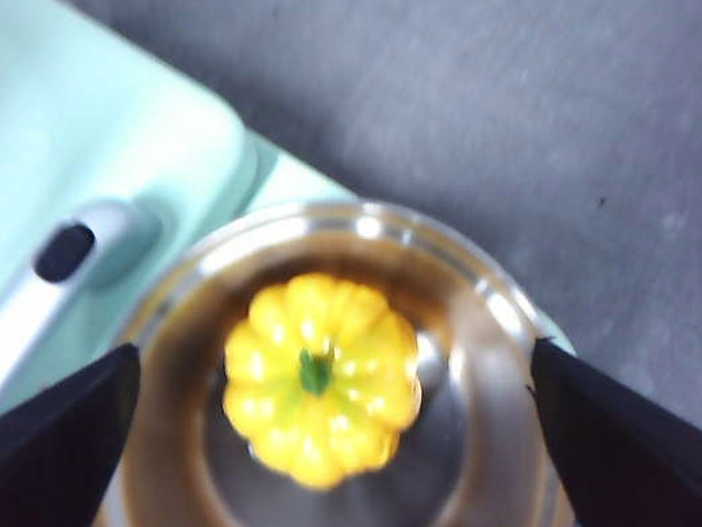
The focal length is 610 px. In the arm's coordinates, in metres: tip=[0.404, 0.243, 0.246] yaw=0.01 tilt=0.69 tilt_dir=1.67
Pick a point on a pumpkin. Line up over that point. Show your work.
Pumpkin: at (319, 379)
Going straight down, the gripper lands at: (353, 384)
Gap right in the image ~ -0.013 m
Gap up in the image ~ 0.001 m
Image right, in the arm's axes = (cos(yaw), sin(yaw)) = (cos(0.01), sin(0.01)) = (1.000, 0.010)
Image up, in the arm's axes = (-sin(yaw), cos(yaw)) = (-0.010, 1.000)
Move = gap right * image right + gap up * image up = -0.013 * (1.000, 0.010) + 0.001 * (-0.010, 1.000) = (-0.013, 0.001) m
Target = tip + move = (0.404, 0.243) + (-0.013, 0.001) = (0.391, 0.244) m
Length of the move = sqrt((-0.013)**2 + 0.001**2) = 0.013 m
Already lined up (within 0.02 m)? 0.013 < 0.02, so yes
